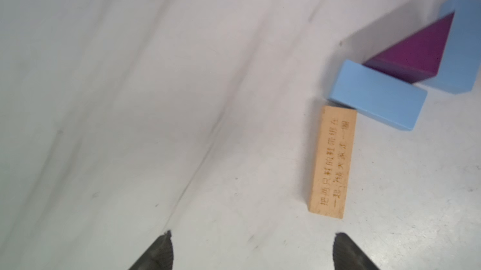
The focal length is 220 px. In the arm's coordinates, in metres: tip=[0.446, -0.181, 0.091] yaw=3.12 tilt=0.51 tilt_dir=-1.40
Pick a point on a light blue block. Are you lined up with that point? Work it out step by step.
Light blue block: at (385, 98)
Going straight down, the gripper lands at: (254, 191)
Error right in the image ~ 0.089 m
Error up in the image ~ 0.065 m
Image right, in the arm's axes = (cos(yaw), sin(yaw)) = (cos(3.12), sin(3.12)) = (-1.000, 0.022)
Image up, in the arm's axes = (-sin(yaw), cos(yaw)) = (-0.022, -1.000)
Move = error right * image right + error up * image up = 0.089 * (-1.000, 0.022) + 0.065 * (-0.022, -1.000) = (-0.090, -0.063) m
Target = tip + move = (0.446, -0.181) + (-0.090, -0.063) = (0.356, -0.244) m
Distance to move = sqrt((-0.090)**2 + (-0.063)**2) = 0.110 m
Lined up (within 0.02 m)? 0.110 >= 0.02, so no
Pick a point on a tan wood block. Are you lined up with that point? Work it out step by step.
Tan wood block: at (335, 139)
Going straight down, the gripper lands at: (254, 191)
Error right in the image ~ 0.057 m
Error up in the image ~ 0.039 m
Image right, in the arm's axes = (cos(yaw), sin(yaw)) = (cos(3.12), sin(3.12)) = (-1.000, 0.022)
Image up, in the arm's axes = (-sin(yaw), cos(yaw)) = (-0.022, -1.000)
Move = error right * image right + error up * image up = 0.057 * (-1.000, 0.022) + 0.039 * (-0.022, -1.000) = (-0.058, -0.038) m
Target = tip + move = (0.446, -0.181) + (-0.058, -0.038) = (0.388, -0.219) m
Distance to move = sqrt((-0.058)**2 + (-0.038)**2) = 0.069 m
Lined up (within 0.02 m)? 0.069 >= 0.02, so no
